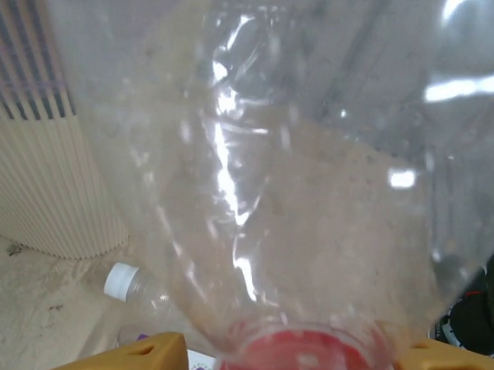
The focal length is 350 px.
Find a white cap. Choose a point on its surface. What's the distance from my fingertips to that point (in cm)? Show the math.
Where the fingertips would meet: pixel (274, 344), depth ≈ 9.4 cm
White cap: pixel (121, 277), depth ≈ 30.1 cm
Ahead = object depth - fingertip depth = 30.1 - 9.4 = 20.7 cm
Right of the fingertips ≈ -12.9 cm
Down from the fingertips ≈ 1.8 cm
Total distance = √(ahead² + right² + down²) = √(20.7² + (-12.9)² + 1.8²) = 24.5 cm
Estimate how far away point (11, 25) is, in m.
0.14
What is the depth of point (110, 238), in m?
0.34
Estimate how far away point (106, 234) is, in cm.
33.0
